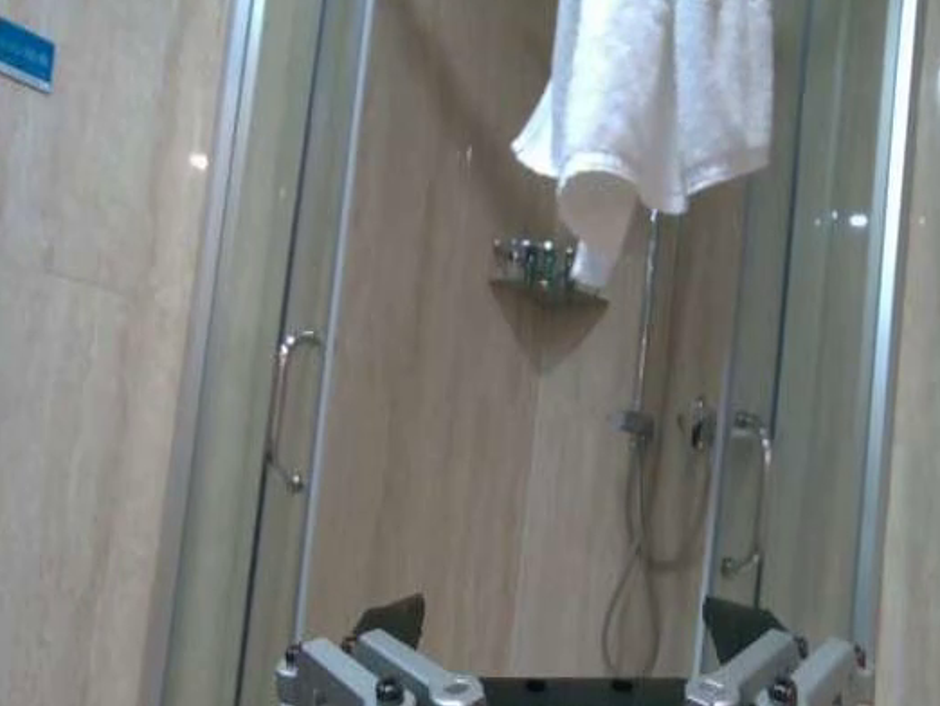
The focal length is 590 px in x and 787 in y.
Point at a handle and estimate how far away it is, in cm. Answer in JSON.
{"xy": [296, 481], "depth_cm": 73.9}
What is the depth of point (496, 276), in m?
1.495
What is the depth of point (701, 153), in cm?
55.1
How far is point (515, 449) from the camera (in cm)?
155.9
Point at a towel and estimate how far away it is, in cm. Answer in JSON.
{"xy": [656, 108], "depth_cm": 56.0}
